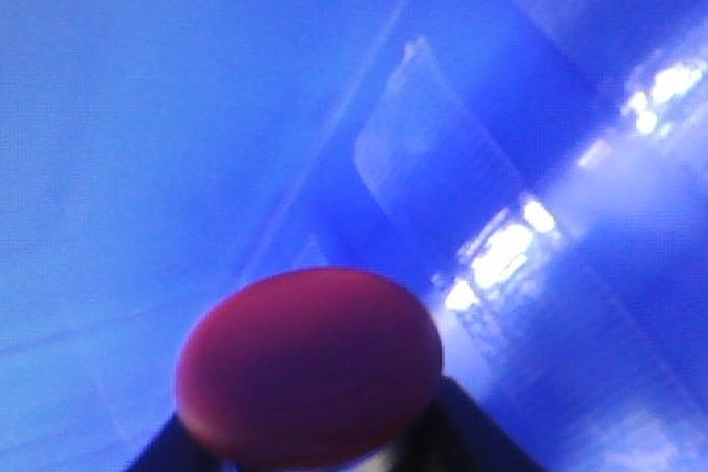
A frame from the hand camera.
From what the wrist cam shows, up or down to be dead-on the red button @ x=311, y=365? up
